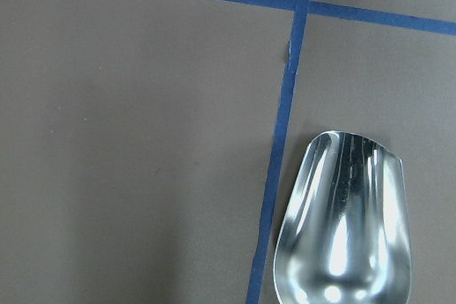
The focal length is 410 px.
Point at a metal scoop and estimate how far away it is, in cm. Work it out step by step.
Position in the image: (342, 259)
Endpoints: (283, 222), (407, 222)
Apparent size = 407 - 283 = 124 px
Real size: about 9.2 cm
Distance = focal length * real size / apparent size = 410 * 9.2 / 124 = 30.4 cm
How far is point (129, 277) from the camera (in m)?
0.330
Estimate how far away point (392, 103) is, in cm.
31.9
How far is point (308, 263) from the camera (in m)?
0.305
